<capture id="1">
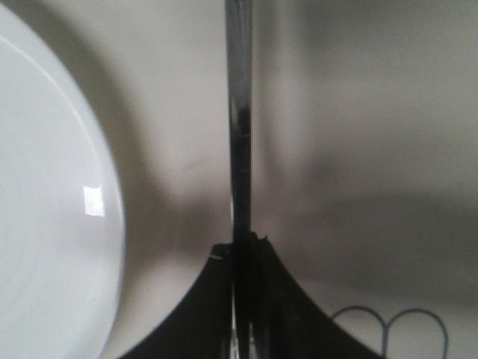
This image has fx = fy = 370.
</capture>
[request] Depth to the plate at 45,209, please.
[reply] 5.7 inches or so.
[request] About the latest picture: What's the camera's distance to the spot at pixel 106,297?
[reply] I'd say 5.8 inches.
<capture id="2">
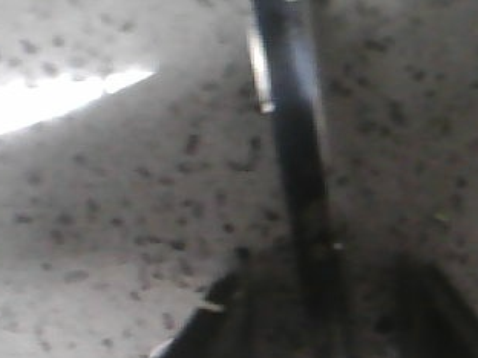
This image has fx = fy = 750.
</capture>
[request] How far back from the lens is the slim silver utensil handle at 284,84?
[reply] Approximately 4.4 inches.
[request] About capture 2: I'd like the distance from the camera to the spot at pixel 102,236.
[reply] The spot at pixel 102,236 sits about 4.8 inches away.
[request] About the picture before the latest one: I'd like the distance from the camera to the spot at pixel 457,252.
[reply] Close to 5.4 inches.
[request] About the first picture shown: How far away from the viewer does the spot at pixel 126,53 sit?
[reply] It's roughly 5.4 inches from the lens.
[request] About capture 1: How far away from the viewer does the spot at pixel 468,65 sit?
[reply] Around 5.1 inches.
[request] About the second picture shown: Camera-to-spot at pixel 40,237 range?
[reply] Roughly 4.8 inches from the viewpoint.
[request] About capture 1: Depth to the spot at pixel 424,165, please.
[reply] That's 5.3 inches.
